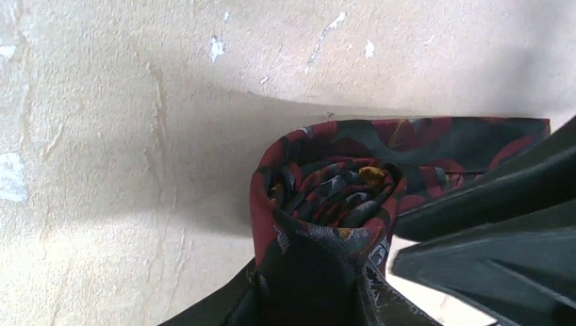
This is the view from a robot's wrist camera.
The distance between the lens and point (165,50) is 153mm.
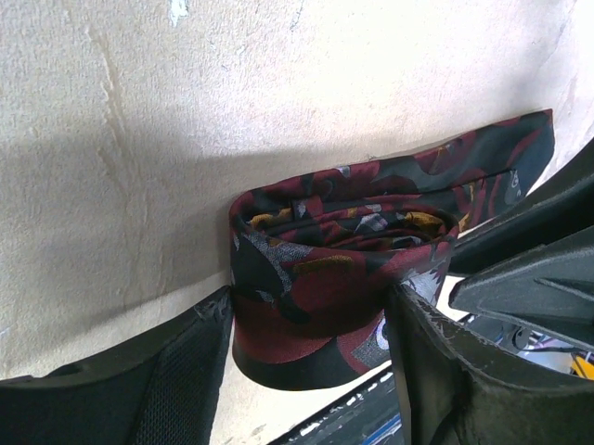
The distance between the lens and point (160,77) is 124mm.
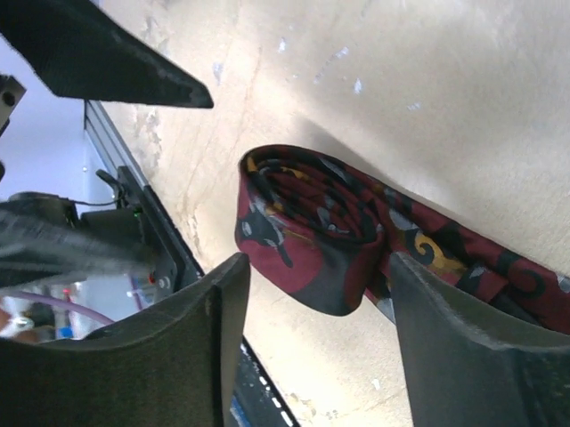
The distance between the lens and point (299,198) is 202mm.
